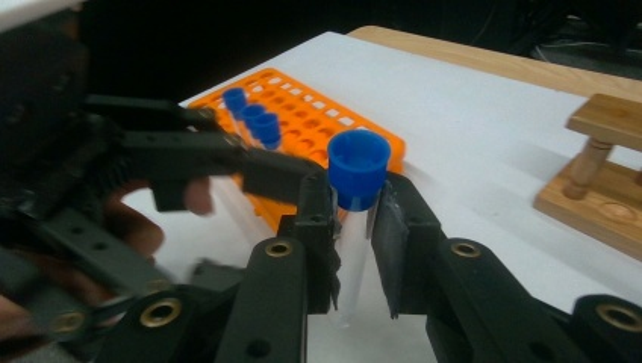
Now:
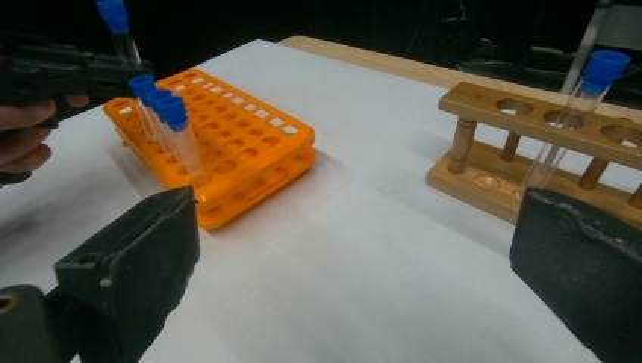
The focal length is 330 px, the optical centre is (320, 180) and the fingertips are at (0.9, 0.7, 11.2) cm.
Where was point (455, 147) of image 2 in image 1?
[577, 169]
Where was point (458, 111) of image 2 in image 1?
[593, 132]
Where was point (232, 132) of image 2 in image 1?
[316, 141]
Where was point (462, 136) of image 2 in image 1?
[591, 159]
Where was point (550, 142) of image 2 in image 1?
out of view
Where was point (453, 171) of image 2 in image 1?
[570, 196]
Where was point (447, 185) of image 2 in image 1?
[562, 212]
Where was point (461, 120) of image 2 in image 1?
[593, 140]
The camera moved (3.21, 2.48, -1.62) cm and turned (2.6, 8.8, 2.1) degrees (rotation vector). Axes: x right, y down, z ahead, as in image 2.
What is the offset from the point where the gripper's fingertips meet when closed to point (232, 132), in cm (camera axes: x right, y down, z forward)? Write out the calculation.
Match in image 1: (316, 141)
Lens distortion: small
Corrected for the turn = (316, 141) rotated by (-2.6, -8.8, -2.1) degrees = (264, 157)
Shift in x = 264 - 232 = 32 px
Pixels from centre = 264 - 320 = -56 px
Depth = (focal length * move right - pixels from centre * move ahead) / shift = (330 * 3.21 - (-56) * (-1.62)) / 32 = (1059.3 - 90.72) / 32 = 968.58 / 32 = 30.3 cm
Right of the camera = (x - centre x) * depth / focal length = (232 - 320) * 30.3 / 330 = -8.1 cm
Down from the camera = (y - centre y) * depth / focal length = (132 - 180) * 30.3 / 330 = -4.4 cm
From the fingertips = (right, down, depth) - fingertips = (-8.1, -4.4, 30.3) - (0.9, 0.7, 11.2) = (-9.0, -5.1, 19.1) cm
Would closing now pinch that exact spot? no
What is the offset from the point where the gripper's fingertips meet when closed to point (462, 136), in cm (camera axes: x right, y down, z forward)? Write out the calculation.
Match in image 1: (591, 159)
Lens distortion: small
Corrected for the turn = (591, 159) rotated by (-2.6, -8.8, -2.1) degrees = (514, 167)
Shift in x = 514 - 462 = 52 px
Pixels from centre = 514 - 320 = 194 px
Depth = (focal length * move right - pixels from centre * move ahead) / shift = (330 * 3.21 - 194 * (-1.62)) / 52 = (1059.3 - (-314.28)) / 52 = 1373.58 / 52 = 26.4 cm
Right of the camera = (x - centre x) * depth / focal length = (462 - 320) * 26.4 / 330 = 11.4 cm
Down from the camera = (y - centre y) * depth / focal length = (136 - 180) * 26.4 / 330 = -3.5 cm
From the fingertips = (right, down, depth) - fingertips = (11.4, -3.5, 26.4) - (0.9, 0.7, 11.2) = (10.5, -4.2, 15.2) cm
Would closing now pinch that exact spot? no
